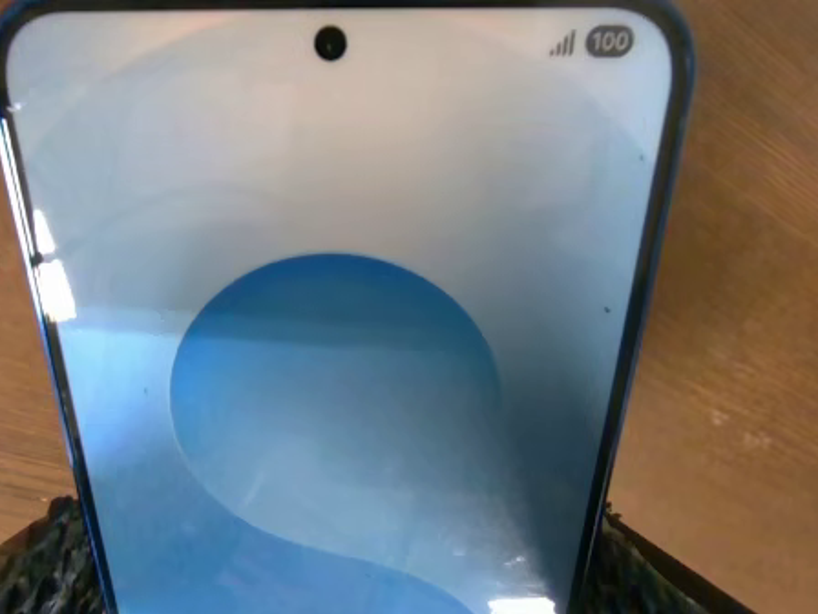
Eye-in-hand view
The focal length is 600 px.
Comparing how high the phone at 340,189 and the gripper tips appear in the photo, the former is higher.
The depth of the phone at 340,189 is 6.7 centimeters.
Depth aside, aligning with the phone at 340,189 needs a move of 0.0 centimeters to the left and 5.7 centimeters up.
